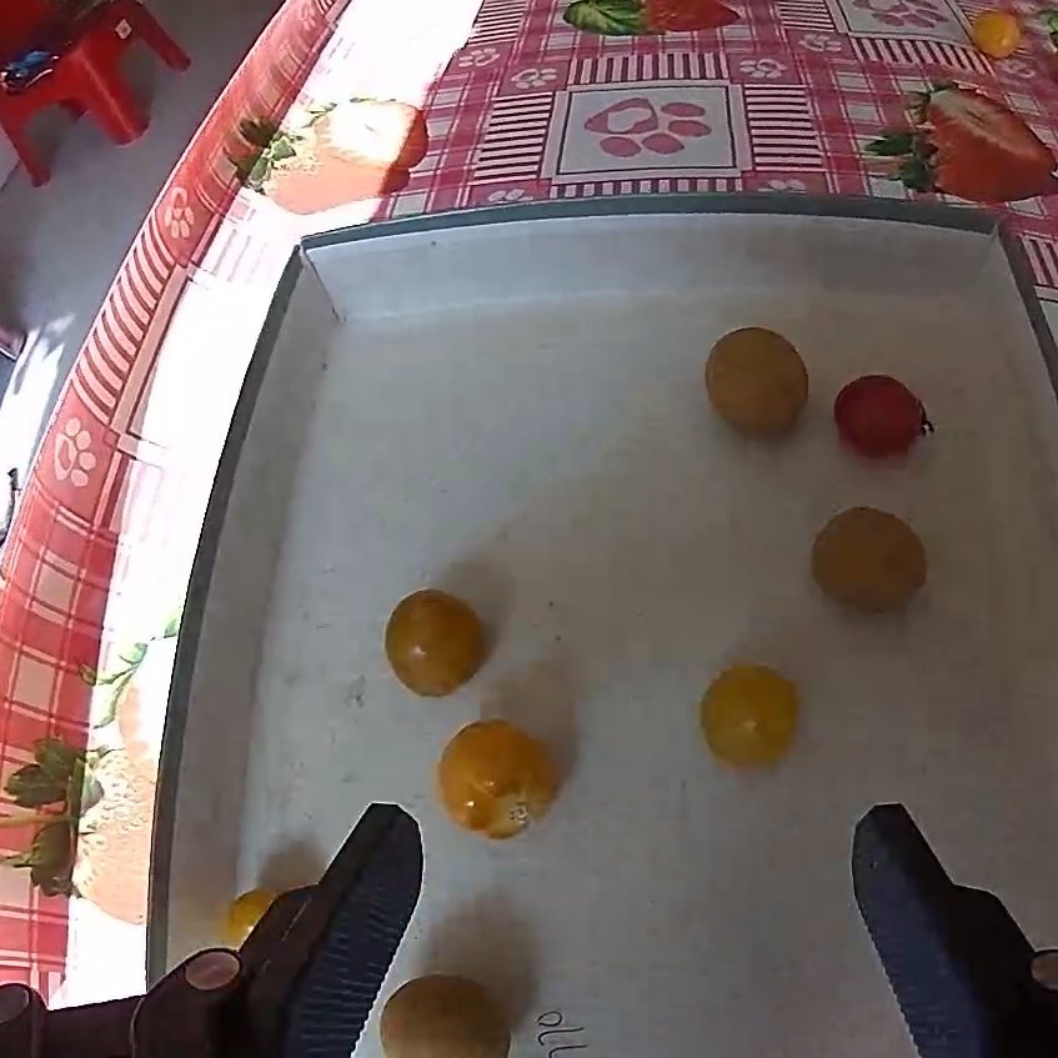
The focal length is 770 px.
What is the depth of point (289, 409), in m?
0.20
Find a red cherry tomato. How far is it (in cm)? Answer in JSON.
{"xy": [881, 417], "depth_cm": 18.0}
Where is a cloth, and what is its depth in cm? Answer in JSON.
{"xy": [500, 51], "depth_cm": 28.8}
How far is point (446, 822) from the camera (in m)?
0.17
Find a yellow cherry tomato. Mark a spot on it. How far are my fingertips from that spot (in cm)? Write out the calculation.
Where the fingertips would meet: pixel (634, 815), depth ≈ 13.1 cm
Yellow cherry tomato: pixel (492, 773), depth ≈ 15.0 cm
Ahead = object depth - fingertip depth = 15.0 - 13.1 = 1.9 cm
Right of the fingertips ≈ -2.9 cm
Down from the fingertips ≈ -0.3 cm
Total distance = √(ahead² + right² + down²) = √(1.9² + (-2.9)² + (-0.3)²) = 3.5 cm
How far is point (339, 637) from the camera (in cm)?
18.8
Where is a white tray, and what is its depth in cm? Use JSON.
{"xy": [479, 395], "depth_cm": 21.1}
